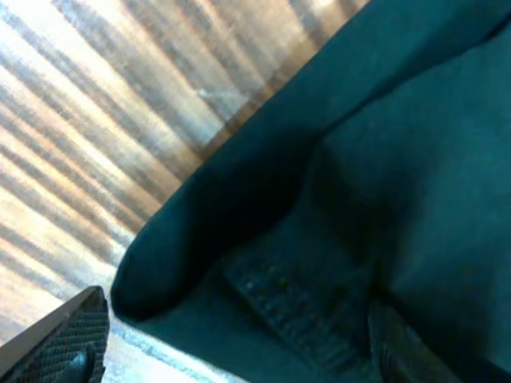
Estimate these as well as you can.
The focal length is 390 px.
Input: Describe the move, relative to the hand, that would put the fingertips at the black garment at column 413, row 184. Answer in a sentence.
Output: Reaching the black garment means the fingers travel 4 cm right, 3 cm up and 0 cm forward.
